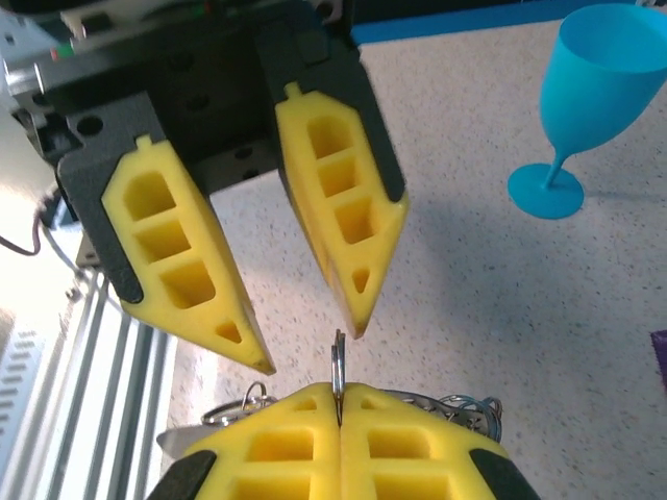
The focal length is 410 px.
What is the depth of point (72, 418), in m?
0.341
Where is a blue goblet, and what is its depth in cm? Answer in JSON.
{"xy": [600, 83], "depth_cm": 27.6}
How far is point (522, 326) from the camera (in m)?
0.348
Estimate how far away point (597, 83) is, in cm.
27.7
